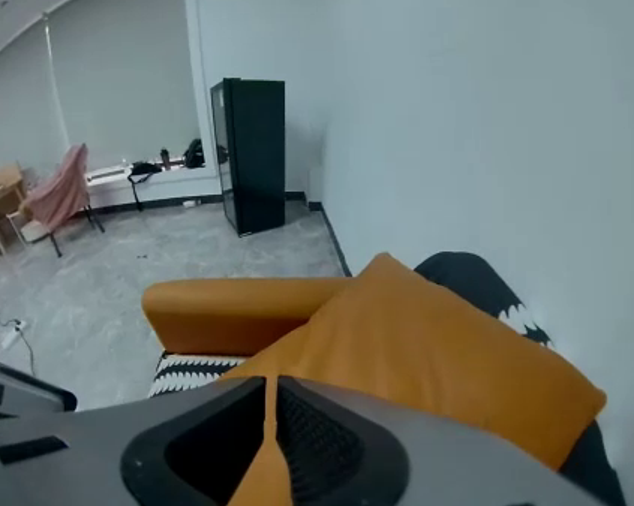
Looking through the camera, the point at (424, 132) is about 1.8 ft away.
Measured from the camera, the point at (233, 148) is 4.2 ft away.
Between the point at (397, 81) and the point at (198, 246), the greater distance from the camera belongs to the point at (198, 246).
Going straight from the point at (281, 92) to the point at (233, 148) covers 1.6 ft.
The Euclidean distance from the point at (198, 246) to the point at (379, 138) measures 4.4 ft.
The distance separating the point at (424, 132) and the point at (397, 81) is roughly 0.8 ft.
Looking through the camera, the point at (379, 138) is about 2.7 ft away.
